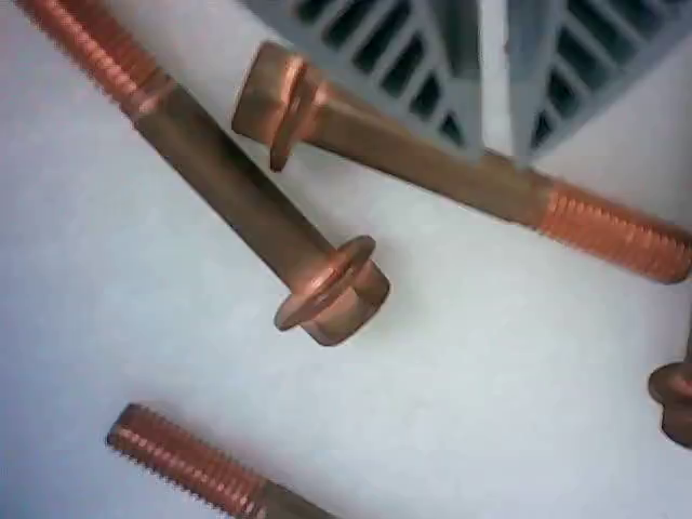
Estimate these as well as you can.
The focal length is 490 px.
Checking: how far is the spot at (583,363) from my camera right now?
Around 131 millimeters.

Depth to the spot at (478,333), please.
It's 131 millimeters away.

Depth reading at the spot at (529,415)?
That's 132 millimeters.

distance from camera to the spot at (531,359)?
131 millimeters, roughly.

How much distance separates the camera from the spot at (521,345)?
About 131 millimeters.

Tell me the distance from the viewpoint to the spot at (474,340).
About 131 millimeters from the camera.

